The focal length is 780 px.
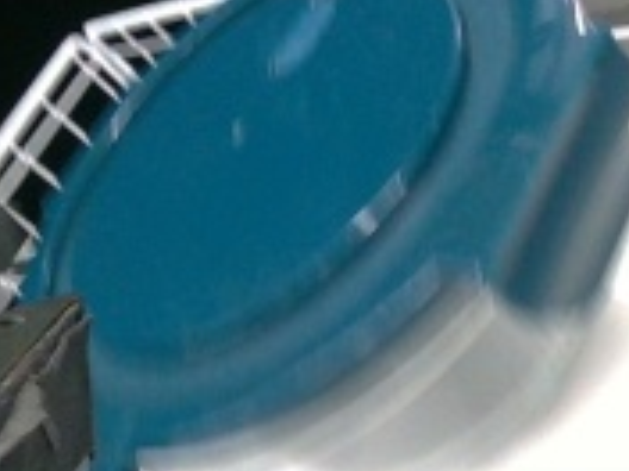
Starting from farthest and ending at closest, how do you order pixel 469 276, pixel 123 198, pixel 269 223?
pixel 123 198
pixel 269 223
pixel 469 276

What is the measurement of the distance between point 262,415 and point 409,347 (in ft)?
0.094

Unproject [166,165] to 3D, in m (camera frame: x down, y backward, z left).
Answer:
(-0.018, -0.209, 0.040)

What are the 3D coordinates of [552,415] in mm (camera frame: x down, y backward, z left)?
(87, -369, -114)

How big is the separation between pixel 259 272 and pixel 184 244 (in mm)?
32

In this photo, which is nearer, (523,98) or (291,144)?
(523,98)

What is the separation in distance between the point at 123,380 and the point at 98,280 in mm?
40

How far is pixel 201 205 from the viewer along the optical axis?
0.187 m

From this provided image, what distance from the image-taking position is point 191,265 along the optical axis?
0.573ft

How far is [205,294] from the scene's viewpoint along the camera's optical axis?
165 mm

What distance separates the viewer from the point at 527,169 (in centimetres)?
12.8

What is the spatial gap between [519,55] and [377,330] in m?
0.058

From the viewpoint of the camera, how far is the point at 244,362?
0.145 meters

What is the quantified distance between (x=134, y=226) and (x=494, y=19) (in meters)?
0.102

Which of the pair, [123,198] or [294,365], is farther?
[123,198]

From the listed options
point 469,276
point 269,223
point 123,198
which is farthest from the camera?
point 123,198

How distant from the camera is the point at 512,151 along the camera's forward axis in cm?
13.2

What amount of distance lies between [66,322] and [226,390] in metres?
0.056

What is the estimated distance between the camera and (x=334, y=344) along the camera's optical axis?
13.2 cm

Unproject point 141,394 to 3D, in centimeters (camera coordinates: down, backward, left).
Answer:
(3.3, -15.8, 3.6)

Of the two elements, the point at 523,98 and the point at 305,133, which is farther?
the point at 305,133

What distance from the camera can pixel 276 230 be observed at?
16.2 centimetres

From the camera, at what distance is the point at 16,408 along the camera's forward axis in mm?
77
